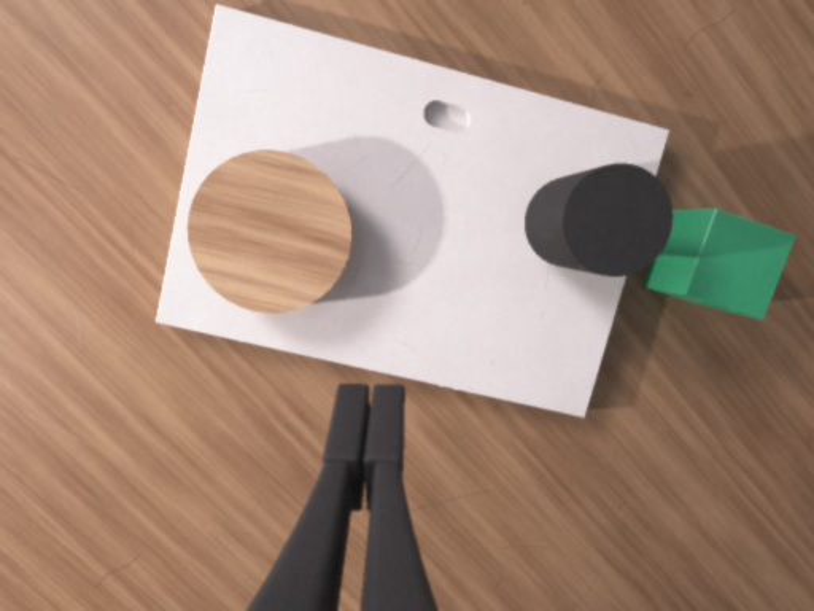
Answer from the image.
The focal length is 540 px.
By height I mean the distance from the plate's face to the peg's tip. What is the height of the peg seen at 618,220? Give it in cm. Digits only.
4
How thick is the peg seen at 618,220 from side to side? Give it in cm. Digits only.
3
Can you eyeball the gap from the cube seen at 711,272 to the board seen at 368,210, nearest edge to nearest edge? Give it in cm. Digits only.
1
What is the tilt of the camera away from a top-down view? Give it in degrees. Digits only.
9
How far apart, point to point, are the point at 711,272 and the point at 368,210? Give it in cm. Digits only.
12
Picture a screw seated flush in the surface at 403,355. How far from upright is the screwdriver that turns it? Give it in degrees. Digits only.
0
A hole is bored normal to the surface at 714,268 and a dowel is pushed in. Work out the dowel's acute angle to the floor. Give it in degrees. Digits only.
90
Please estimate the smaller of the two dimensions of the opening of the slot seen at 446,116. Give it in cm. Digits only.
1
